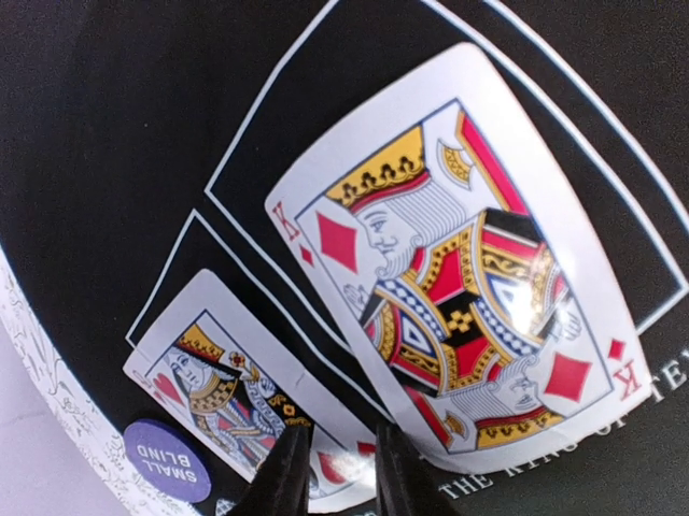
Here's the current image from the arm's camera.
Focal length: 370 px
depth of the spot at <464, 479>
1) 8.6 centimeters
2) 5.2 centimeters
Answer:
1
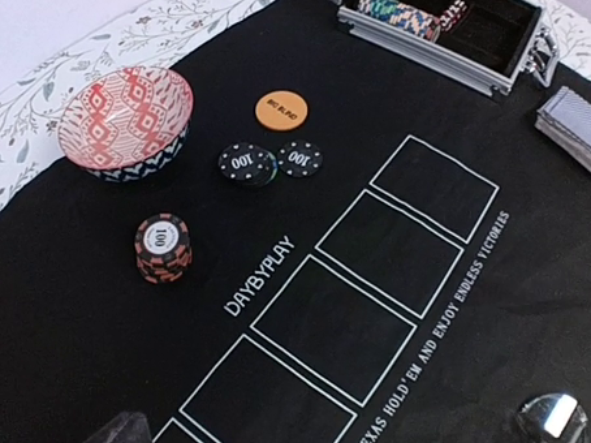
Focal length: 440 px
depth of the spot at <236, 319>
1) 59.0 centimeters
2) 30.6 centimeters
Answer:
2
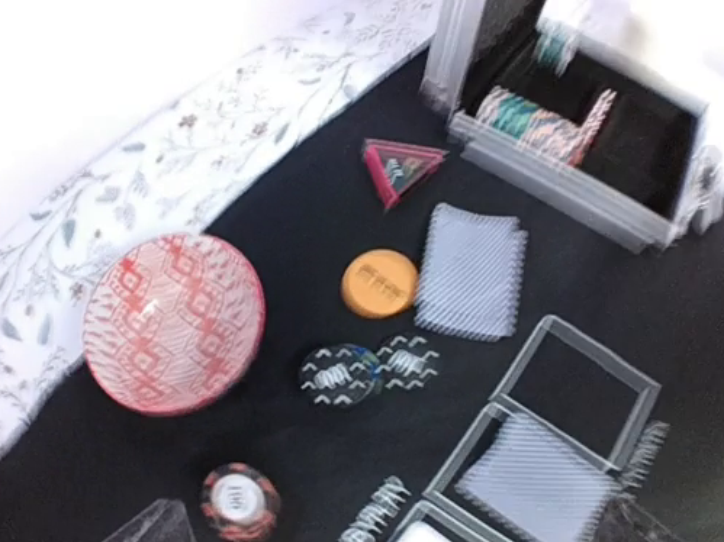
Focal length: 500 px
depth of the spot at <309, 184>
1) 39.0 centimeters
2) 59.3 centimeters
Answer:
1
